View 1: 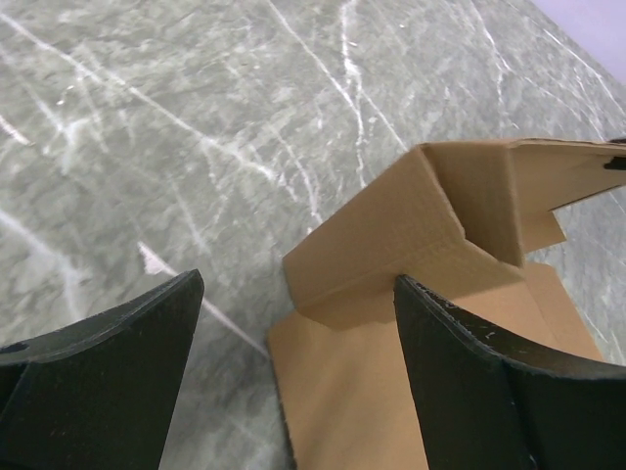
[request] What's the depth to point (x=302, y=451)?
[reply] 19.7 centimeters
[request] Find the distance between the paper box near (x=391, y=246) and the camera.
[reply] 14.1 centimeters
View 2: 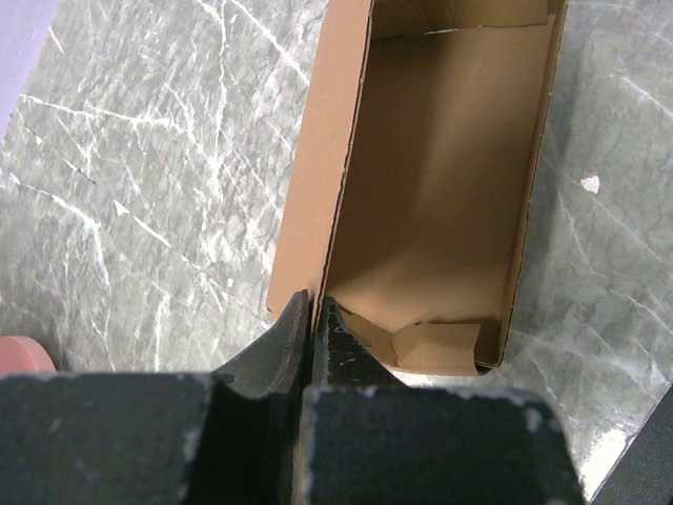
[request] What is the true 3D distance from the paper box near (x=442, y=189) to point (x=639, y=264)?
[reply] 10.5 centimeters
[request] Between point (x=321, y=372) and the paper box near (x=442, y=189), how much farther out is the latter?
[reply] 16.0 centimeters
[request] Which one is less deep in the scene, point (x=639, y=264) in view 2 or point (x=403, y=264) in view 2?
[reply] Point (x=639, y=264) in view 2
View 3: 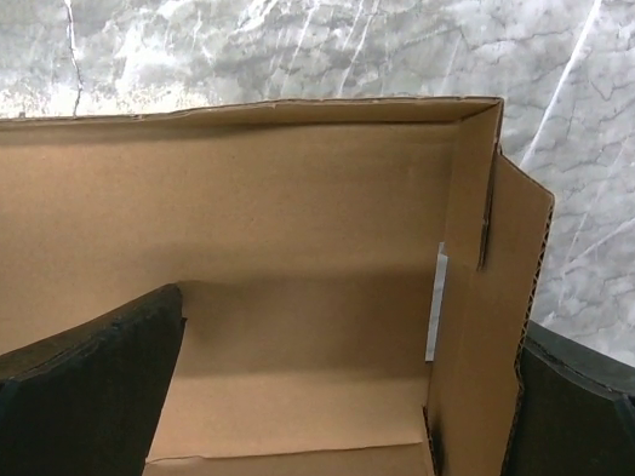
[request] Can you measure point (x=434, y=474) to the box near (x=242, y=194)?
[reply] 11.9 centimeters
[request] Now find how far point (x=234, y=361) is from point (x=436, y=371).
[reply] 7.2 centimeters
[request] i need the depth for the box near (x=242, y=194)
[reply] 15.0 centimeters
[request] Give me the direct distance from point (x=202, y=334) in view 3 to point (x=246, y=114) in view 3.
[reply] 7.6 centimeters
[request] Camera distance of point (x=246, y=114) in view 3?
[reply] 14.1 centimeters
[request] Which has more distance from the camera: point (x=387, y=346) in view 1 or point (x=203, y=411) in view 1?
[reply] Point (x=387, y=346) in view 1
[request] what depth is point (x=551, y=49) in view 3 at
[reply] 17.1 centimeters
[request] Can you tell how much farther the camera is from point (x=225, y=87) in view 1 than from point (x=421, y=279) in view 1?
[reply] 12.4 centimeters
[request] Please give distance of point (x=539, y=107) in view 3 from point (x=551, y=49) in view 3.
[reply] 2.1 centimeters
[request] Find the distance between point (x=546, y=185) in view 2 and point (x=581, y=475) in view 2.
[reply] 14.7 centimeters
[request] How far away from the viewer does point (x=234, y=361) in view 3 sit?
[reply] 16.9 centimeters
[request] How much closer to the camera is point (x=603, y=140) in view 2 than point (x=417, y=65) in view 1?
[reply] 15.2 centimeters
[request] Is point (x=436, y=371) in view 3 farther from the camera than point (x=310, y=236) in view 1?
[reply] No
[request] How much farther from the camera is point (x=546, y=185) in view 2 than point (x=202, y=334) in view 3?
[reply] 5.7 centimeters
